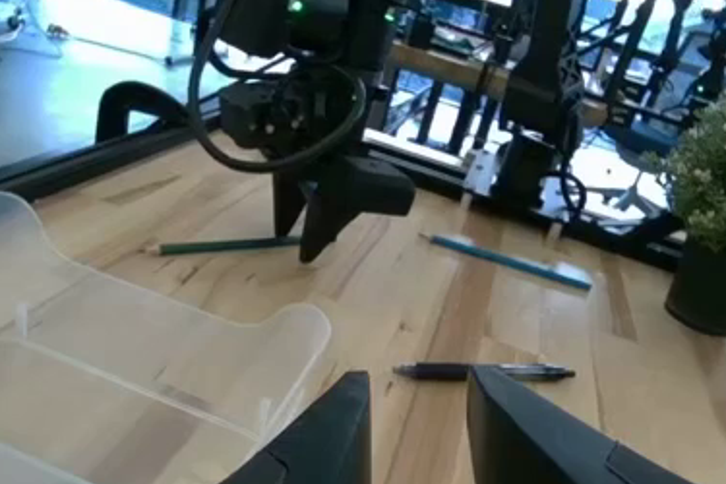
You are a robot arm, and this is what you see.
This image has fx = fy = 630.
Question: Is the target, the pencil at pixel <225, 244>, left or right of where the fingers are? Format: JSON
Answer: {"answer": "left"}

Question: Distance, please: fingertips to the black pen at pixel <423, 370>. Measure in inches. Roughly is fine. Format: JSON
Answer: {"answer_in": 12}

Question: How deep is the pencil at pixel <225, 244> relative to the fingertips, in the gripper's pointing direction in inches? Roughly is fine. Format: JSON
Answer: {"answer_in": 15}

